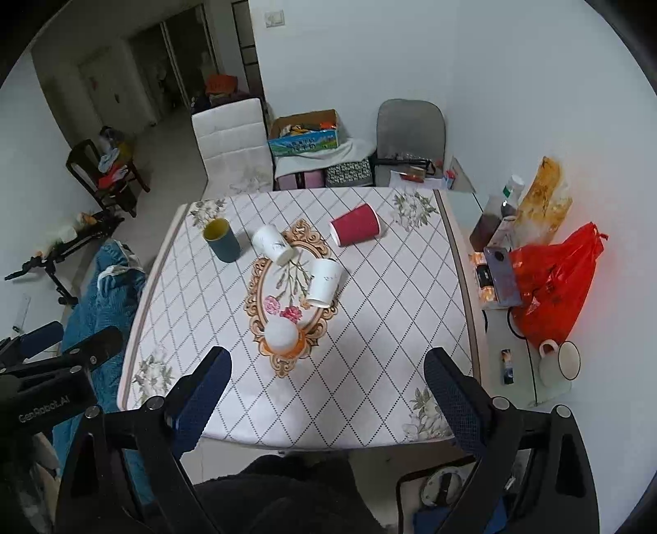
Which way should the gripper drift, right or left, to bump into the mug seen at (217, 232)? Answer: Left.
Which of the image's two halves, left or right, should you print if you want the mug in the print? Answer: Left.
